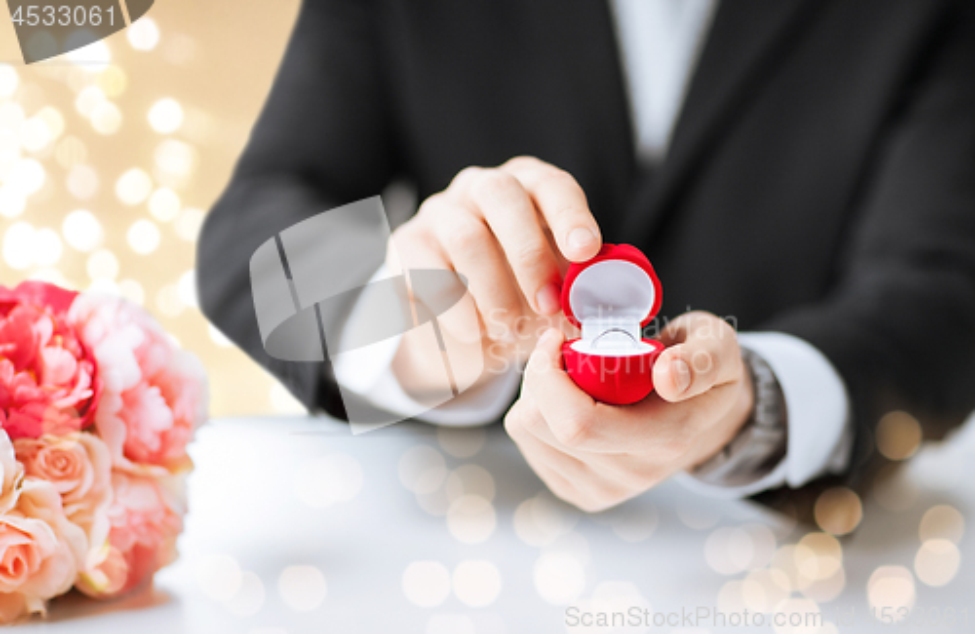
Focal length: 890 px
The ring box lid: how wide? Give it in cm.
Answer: 4.7
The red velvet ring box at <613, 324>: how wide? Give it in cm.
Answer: 3.9
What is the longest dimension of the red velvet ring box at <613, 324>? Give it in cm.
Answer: 7.5
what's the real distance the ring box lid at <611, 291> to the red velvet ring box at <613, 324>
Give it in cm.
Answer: 1.6
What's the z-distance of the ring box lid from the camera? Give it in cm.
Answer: 42.5
